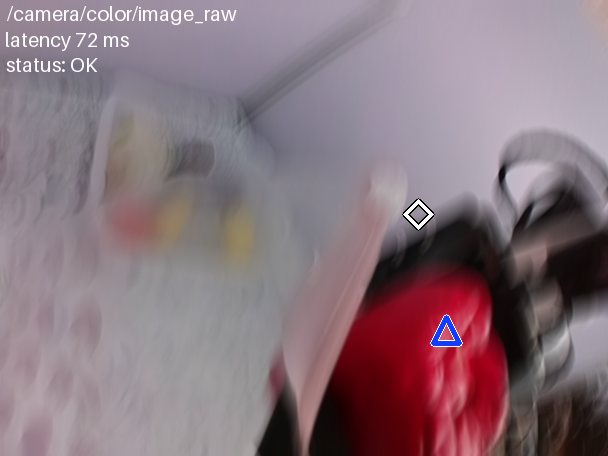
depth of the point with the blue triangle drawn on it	9.4 centimeters
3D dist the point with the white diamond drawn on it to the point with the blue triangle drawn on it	65.6 centimeters
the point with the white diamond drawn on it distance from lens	70.9 centimeters
